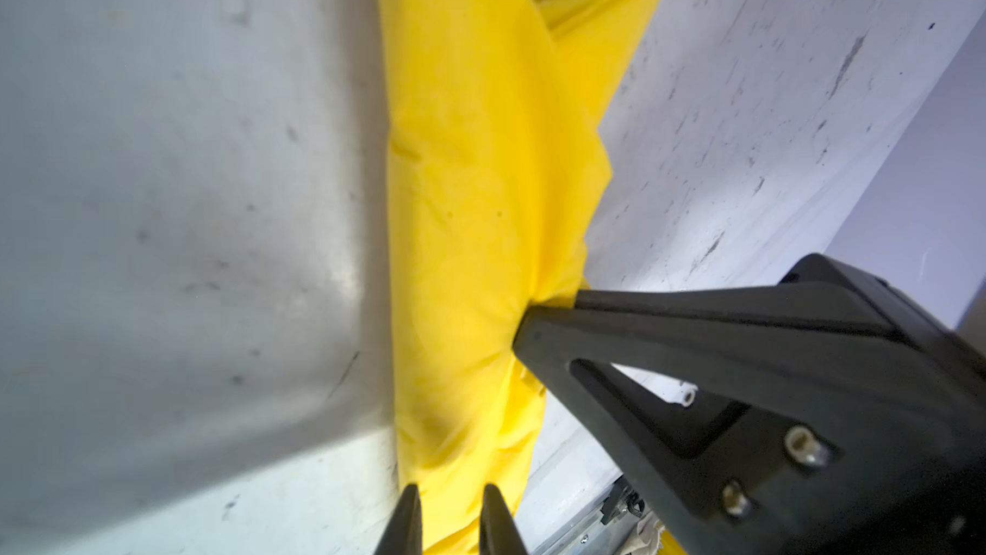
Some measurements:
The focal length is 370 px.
Approach-axis distance from fingertips to the napkin @ [479, 202], please. 8mm.
pointing line of jaws within 34mm of the napkin @ [479, 202] No.
